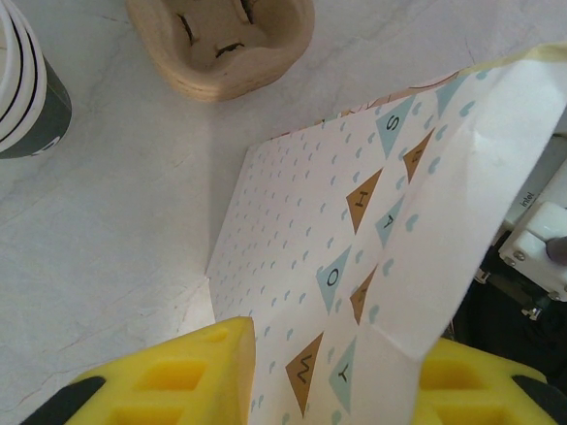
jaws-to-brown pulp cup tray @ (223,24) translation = left: 5.7 cm, up: 6.2 cm and forward: 22.1 cm
